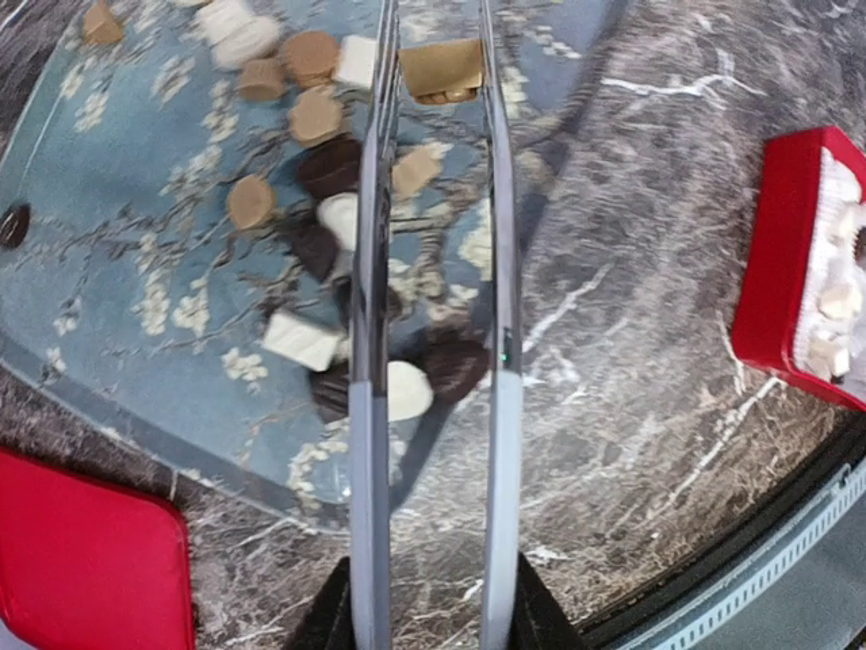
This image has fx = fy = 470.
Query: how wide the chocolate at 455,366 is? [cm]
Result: Around 3.3 cm.
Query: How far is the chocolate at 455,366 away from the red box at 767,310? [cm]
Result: Around 21.5 cm.
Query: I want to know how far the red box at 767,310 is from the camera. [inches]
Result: Around 9.7 in.
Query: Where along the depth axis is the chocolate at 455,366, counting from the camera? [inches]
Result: Around 8.8 in.
